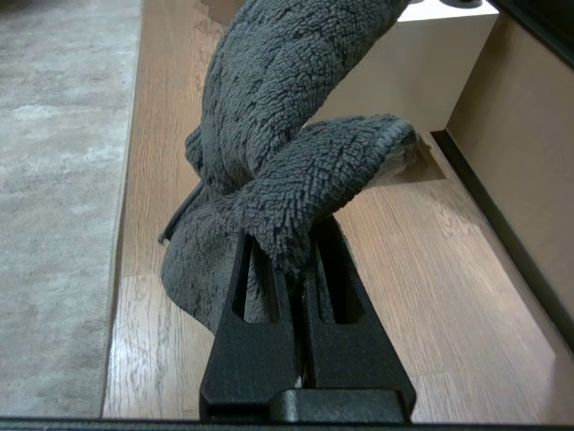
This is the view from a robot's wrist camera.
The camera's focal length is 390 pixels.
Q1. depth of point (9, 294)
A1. around 769 millimetres

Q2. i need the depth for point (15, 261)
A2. around 815 millimetres

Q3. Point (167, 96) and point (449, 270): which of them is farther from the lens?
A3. point (167, 96)

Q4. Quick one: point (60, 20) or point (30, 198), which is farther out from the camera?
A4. point (60, 20)

